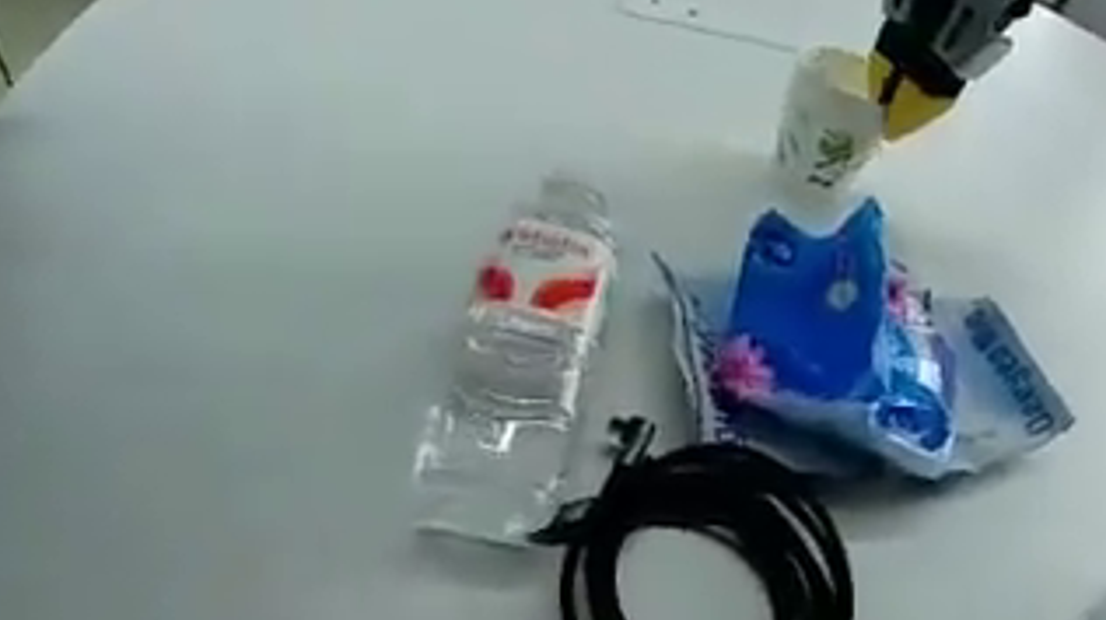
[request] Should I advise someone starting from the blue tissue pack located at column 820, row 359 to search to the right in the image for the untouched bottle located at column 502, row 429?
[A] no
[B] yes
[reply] A
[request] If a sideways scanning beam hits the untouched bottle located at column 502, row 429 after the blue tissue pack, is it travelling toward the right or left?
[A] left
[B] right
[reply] A
